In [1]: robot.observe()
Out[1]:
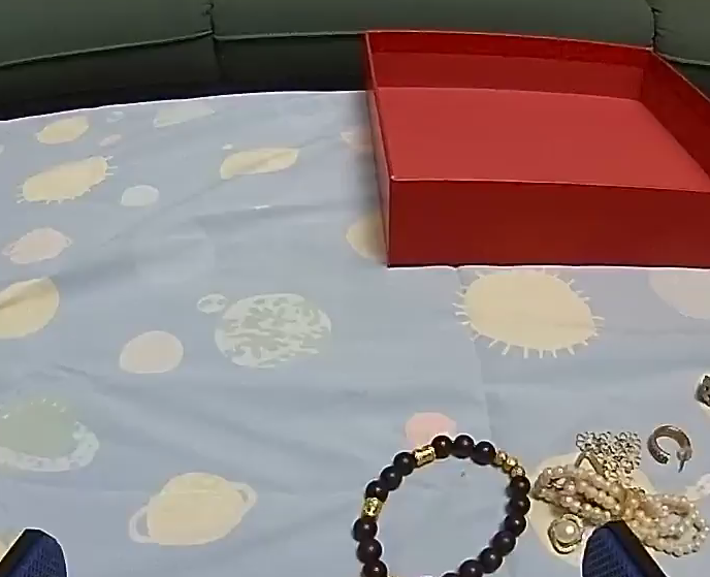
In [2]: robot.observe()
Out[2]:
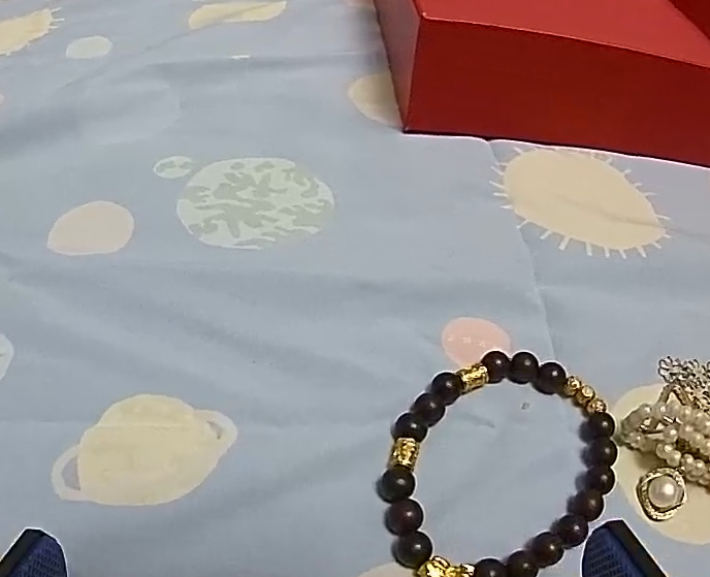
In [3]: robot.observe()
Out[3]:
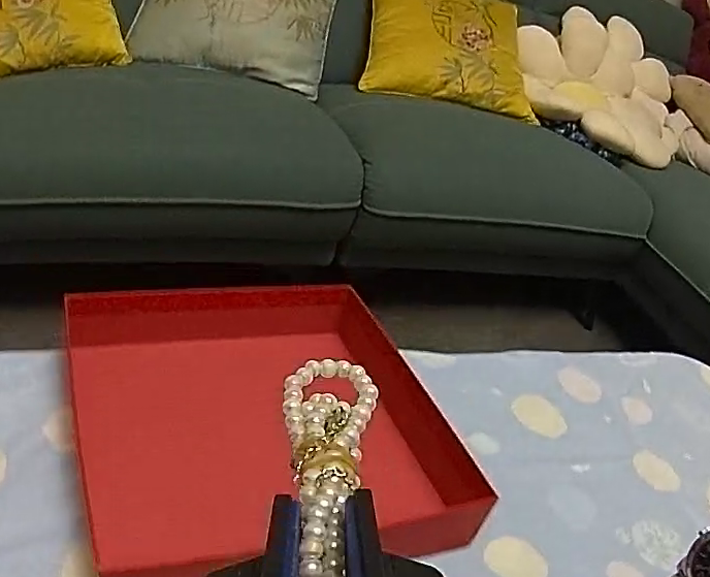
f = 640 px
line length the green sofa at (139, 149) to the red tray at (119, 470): 65.4 centimeters
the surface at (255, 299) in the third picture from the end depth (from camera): 29.9 centimeters
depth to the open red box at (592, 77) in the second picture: 22.0 centimeters
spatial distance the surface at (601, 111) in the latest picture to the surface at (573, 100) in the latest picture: 7.4 centimeters
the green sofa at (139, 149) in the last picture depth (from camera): 91.6 centimeters
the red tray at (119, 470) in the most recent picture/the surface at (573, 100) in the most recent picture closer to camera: the red tray at (119, 470) in the most recent picture
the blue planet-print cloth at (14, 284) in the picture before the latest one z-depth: 17.8 centimeters
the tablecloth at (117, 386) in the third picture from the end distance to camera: 25.7 centimeters
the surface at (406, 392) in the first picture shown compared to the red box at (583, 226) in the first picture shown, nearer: the surface at (406, 392) in the first picture shown
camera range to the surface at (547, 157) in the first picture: 40.8 centimeters
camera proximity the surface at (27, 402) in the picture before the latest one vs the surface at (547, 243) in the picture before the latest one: the surface at (27, 402) in the picture before the latest one
